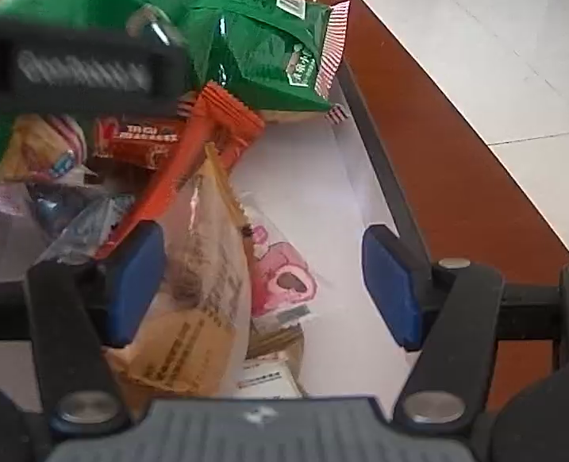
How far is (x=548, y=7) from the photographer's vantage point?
176.1 cm

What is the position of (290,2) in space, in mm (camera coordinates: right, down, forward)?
(3, -121, 299)

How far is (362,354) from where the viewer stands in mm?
220

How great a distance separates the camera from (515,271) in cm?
26.6

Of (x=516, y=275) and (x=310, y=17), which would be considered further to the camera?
(x=310, y=17)

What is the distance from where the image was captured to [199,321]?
0.529 ft

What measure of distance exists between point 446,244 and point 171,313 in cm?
16.0

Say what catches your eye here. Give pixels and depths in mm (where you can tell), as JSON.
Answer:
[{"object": "orange wrapper", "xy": [173, 138]}, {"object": "dark-rimmed grey rectangular tray", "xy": [381, 154], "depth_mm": 256}, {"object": "pink packet", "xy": [282, 273], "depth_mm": 226}]

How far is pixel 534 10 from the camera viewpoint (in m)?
1.73

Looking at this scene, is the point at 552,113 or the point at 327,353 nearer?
the point at 327,353

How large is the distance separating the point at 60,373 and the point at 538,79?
152.2 cm

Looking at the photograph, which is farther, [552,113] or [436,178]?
[552,113]

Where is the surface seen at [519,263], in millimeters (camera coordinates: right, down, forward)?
(113, 20, 271)

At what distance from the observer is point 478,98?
4.169ft

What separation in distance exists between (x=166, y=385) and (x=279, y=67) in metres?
0.17

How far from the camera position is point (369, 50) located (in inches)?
16.02

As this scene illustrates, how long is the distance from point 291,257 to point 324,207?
5.4 cm

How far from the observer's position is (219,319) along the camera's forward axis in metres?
0.17
